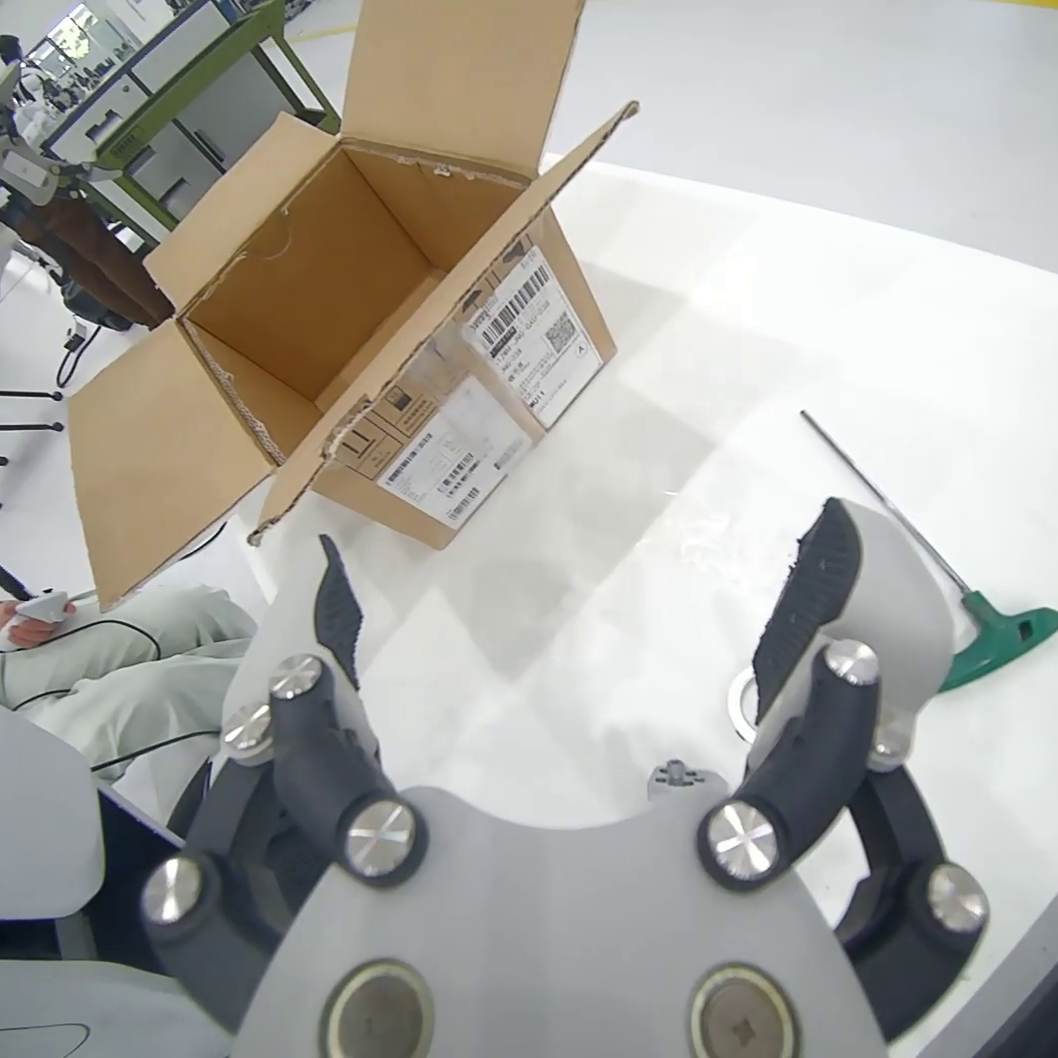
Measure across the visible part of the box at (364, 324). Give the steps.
Physical span ~ 35.1 cm
Endpoints: (157, 571), (556, 96)
Span in pixels = sqrt((556 - 157)**2 + (571 - 96)**2) = 620 px
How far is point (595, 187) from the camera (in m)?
0.518
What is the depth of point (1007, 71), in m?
1.166
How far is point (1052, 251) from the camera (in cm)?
92.5
